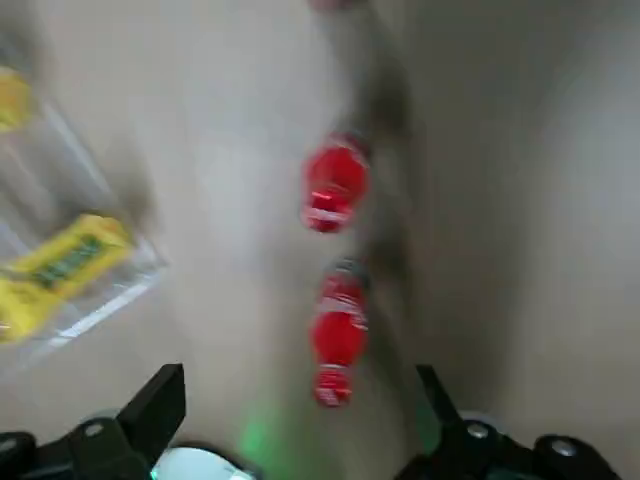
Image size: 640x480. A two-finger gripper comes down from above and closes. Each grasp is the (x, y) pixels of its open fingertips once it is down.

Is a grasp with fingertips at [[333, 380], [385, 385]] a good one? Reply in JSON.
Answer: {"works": false, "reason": "finger_hits_object"}

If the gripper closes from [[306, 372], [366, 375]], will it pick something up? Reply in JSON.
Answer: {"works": true}

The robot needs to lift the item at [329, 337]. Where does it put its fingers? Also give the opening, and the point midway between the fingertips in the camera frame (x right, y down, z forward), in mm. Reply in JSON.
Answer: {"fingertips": [[309, 360], [362, 365]], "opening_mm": 45, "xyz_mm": [12, 98, 326]}

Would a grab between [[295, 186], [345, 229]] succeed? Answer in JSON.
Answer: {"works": true}

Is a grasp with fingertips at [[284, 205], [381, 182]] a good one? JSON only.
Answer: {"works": true}

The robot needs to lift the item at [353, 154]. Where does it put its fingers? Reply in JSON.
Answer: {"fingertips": [[295, 178], [370, 201]]}

